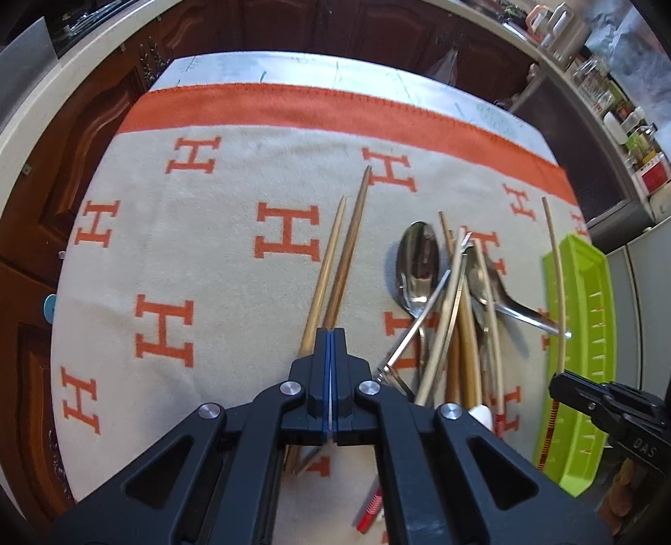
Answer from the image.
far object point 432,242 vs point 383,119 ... point 383,119
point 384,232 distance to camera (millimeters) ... 198
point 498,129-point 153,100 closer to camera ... point 153,100
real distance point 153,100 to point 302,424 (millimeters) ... 341
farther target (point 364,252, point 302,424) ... point 364,252
